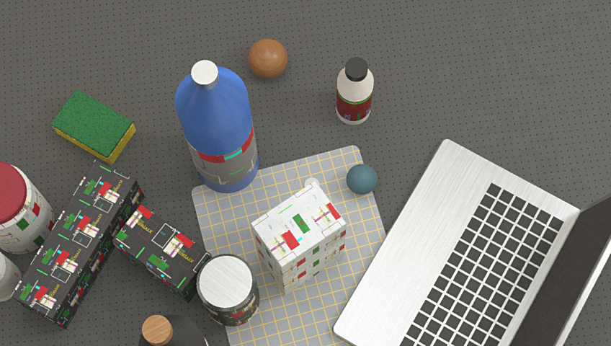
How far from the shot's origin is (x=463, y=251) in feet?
4.629

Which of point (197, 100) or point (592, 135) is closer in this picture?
point (197, 100)

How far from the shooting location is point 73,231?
1.364 metres

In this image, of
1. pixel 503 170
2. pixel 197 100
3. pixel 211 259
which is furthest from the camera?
pixel 503 170

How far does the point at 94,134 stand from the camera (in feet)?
4.758

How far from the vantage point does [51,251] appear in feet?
4.445

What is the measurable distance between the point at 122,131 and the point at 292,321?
1.158ft

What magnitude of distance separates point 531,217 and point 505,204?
3.9cm

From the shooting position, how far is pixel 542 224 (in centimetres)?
142.2

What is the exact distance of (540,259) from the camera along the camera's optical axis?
1406mm

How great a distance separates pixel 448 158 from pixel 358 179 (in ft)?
0.447

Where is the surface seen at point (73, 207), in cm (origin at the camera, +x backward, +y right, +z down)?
(-137.4, -30.5, 4.6)

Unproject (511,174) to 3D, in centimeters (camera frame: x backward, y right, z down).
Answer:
(-144.6, 28.5, 0.2)

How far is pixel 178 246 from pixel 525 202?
1.563ft

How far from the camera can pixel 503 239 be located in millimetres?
1415

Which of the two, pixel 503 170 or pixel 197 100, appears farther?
pixel 503 170

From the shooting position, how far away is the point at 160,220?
136.6 cm
